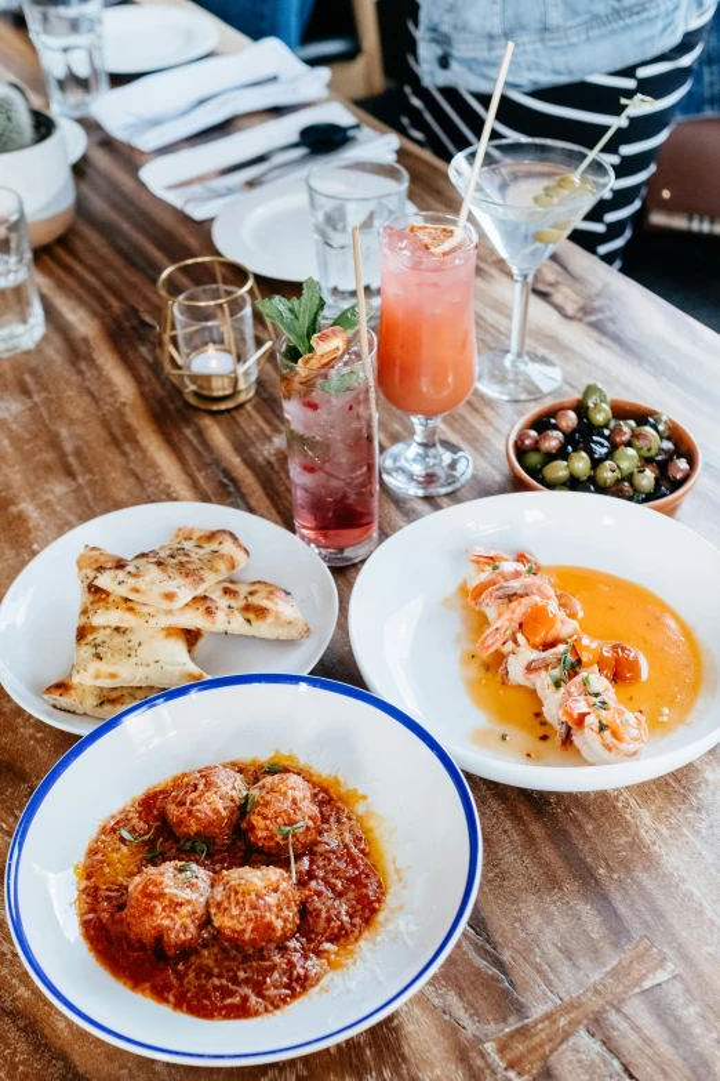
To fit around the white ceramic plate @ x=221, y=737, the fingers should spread 23.6 cm.
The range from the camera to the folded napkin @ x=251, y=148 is 136.2 cm.
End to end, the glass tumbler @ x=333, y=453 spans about 13.7 cm.
